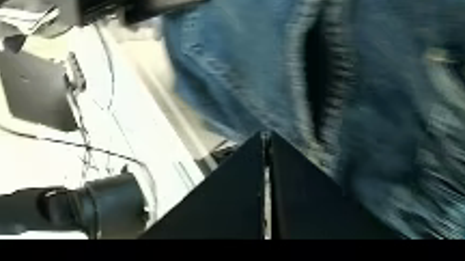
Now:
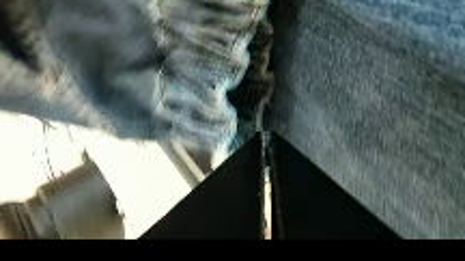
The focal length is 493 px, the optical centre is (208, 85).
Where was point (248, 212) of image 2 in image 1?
on the gripper
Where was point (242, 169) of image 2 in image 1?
on the gripper
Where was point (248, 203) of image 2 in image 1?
on the gripper
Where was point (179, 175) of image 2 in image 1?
[196, 175]
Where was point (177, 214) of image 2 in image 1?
on the gripper
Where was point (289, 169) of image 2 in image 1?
on the gripper
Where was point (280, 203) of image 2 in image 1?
on the gripper
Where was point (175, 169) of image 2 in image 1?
[193, 171]
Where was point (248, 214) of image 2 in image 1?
on the gripper
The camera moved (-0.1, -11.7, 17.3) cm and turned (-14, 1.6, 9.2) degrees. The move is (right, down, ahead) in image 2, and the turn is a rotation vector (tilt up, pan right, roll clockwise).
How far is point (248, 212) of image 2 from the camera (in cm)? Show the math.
Same point in image 1: it moves with the camera, so can't triangulate
Depth by eye ≈ 11.0 cm
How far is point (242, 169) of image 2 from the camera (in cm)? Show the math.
Same point in image 1: it moves with the camera, so can't triangulate
Depth by eye ≈ 13.2 cm
